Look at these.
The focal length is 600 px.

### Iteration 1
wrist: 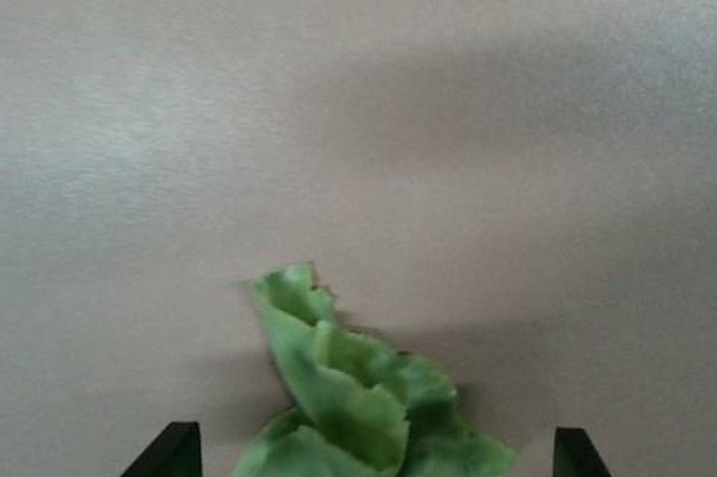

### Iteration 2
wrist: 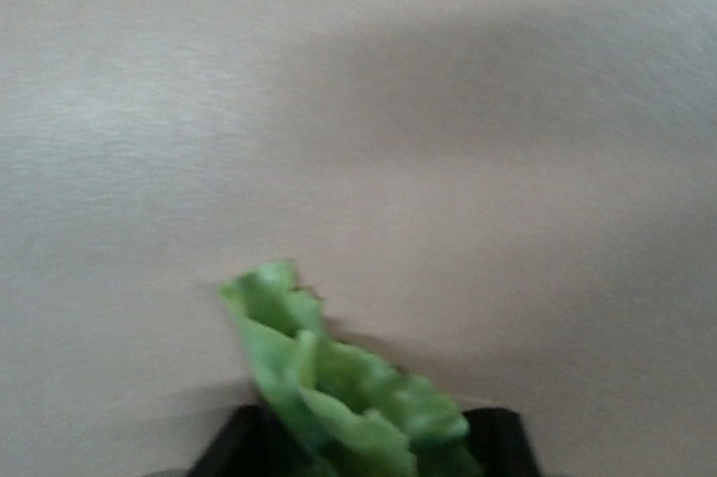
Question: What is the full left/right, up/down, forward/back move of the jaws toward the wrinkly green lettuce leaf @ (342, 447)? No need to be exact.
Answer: left: 1cm; up: 2cm; back: 3cm

